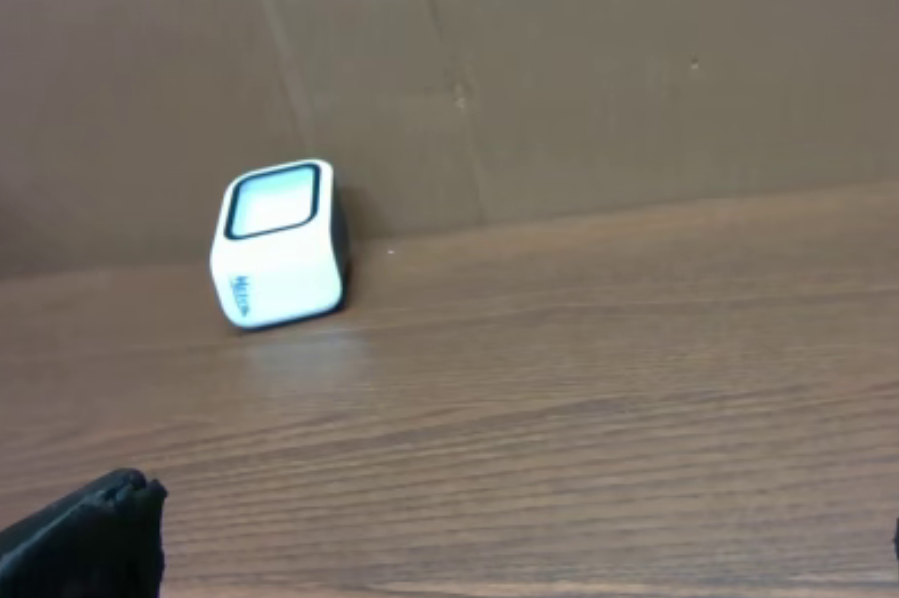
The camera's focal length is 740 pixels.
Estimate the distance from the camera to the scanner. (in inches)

21.2 inches

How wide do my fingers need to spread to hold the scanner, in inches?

3.7 inches

